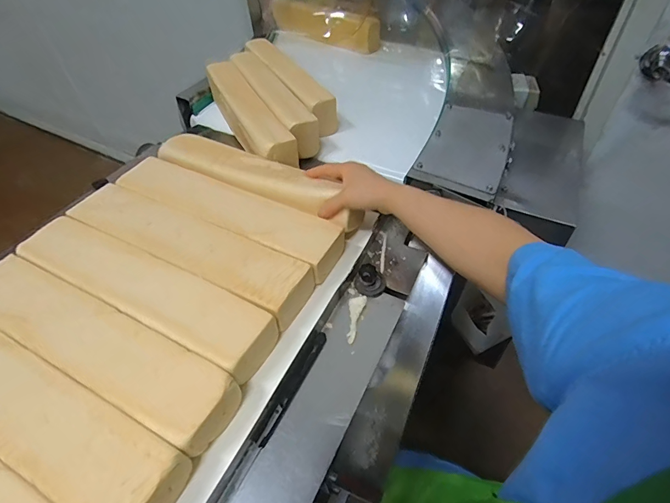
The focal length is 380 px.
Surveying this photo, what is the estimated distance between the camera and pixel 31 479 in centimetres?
33.9

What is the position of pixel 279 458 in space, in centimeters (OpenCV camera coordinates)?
(-5.3, 20.3, 38.0)

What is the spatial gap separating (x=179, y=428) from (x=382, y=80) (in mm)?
950

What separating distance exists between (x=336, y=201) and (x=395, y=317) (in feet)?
0.570

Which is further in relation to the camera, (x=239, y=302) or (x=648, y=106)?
(x=648, y=106)

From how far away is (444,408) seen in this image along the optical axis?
3.974 ft

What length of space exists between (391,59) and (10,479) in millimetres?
1021

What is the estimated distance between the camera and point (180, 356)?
0.408 meters

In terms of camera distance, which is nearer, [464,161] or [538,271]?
[538,271]

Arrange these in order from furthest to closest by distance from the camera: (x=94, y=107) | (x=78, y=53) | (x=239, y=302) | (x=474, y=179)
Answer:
(x=94, y=107)
(x=78, y=53)
(x=474, y=179)
(x=239, y=302)

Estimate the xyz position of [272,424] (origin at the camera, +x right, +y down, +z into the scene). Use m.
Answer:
(-0.063, 0.178, 0.400)

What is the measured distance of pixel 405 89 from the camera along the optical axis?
3.335 ft

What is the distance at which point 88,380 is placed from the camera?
0.394 meters

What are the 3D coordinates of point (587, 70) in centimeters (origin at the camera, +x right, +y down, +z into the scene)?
(55.1, -39.5, 79.3)

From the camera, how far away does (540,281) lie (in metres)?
0.314

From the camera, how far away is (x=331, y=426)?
39.8cm

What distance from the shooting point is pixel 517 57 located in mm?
874

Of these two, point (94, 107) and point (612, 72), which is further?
point (94, 107)

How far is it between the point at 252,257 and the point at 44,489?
27.7 cm

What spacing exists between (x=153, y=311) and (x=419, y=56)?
0.874 metres

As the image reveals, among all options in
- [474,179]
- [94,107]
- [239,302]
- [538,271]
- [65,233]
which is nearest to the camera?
[538,271]

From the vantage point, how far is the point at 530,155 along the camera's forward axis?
2.605 ft

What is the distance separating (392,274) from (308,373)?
6.98 inches
